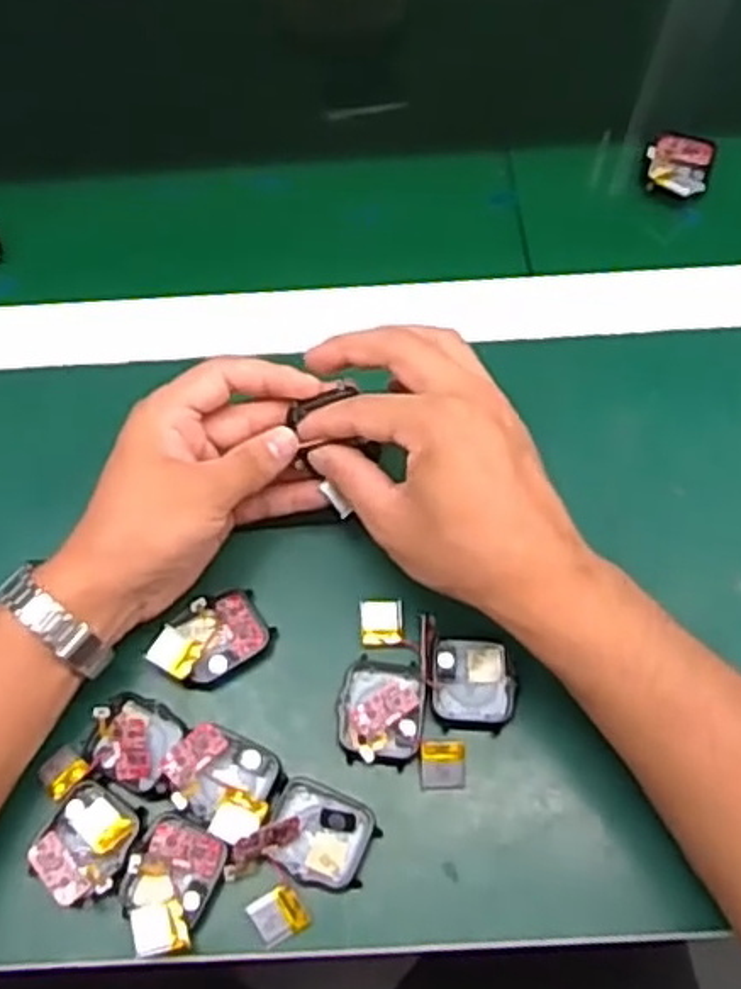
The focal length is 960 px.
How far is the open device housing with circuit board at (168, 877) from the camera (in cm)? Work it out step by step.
Opposite edges: (199, 824), (137, 956)
True span ≈ 6.2 cm
Span in the image = √((199 - 137)² + (956 - 824)²) = 146 px
Depth = focal length · true span / span in the image = 960 · 6.2 / 146 = 40.8 cm
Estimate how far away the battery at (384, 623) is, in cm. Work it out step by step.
Opposite edges: (381, 599), (381, 647)
True span ≈ 2.3 cm
Span in the image = 647 - 599 = 48 px
Depth = focal length · true span / span in the image = 960 · 2.3 / 48 = 46.0 cm
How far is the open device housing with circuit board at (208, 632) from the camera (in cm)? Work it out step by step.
Opposite edges: (147, 661), (252, 594)
True span ≈ 5.8 cm
Span in the image = √((252 - 147)² + (661 - 594)²) = 125 px
Depth = focal length · true span / span in the image = 960 · 5.8 / 125 = 44.5 cm
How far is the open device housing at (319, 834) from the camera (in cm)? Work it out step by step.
Opposite edges: (271, 816), (364, 858)
True span ≈ 4.5 cm
Span in the image = √((364 - 271)² + (858 - 816)²) = 102 px
Depth = focal length · true span / span in the image = 960 · 4.5 / 102 = 42.4 cm
